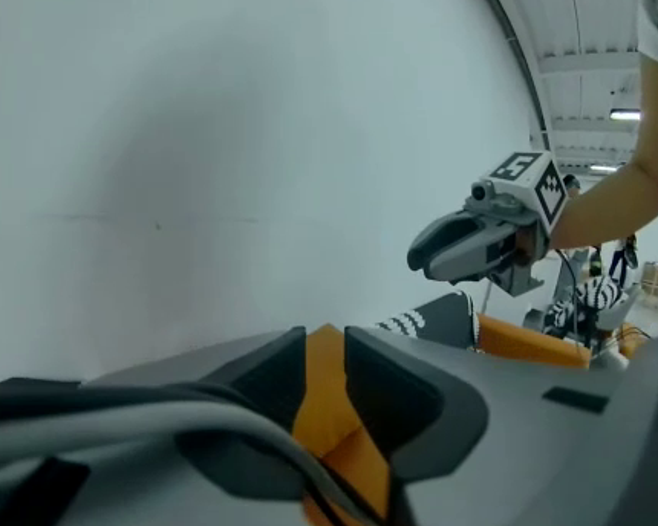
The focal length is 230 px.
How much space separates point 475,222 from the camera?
238 mm

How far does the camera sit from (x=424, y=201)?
71.4 cm

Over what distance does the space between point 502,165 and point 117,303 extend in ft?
1.932

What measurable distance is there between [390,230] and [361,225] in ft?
0.394

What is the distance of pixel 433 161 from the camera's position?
0.700 meters

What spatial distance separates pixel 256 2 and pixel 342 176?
16.25 inches

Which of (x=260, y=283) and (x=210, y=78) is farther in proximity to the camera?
(x=260, y=283)

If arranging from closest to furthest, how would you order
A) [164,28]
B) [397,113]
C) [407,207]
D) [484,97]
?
[164,28], [397,113], [407,207], [484,97]

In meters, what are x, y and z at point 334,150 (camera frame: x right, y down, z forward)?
(0.013, -0.241, 0.456)

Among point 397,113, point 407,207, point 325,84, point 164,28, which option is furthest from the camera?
point 407,207

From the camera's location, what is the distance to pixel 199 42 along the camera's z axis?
0.237 meters

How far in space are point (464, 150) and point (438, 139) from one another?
24.9 cm

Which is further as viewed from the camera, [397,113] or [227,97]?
[397,113]

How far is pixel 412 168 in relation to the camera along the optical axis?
2.080ft

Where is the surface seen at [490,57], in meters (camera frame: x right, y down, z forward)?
(1.077, -1.254, 0.934)

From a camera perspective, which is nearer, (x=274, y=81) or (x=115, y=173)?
(x=115, y=173)

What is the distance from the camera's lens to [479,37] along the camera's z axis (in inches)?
32.01

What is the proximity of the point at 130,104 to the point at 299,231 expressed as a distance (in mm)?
371

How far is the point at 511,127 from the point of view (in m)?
1.328

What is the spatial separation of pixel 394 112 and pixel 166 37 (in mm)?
561

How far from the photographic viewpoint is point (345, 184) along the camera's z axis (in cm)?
49.8

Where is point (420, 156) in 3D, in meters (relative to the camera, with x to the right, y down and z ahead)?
(0.292, -0.325, 0.647)

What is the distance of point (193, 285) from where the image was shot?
0.366 m
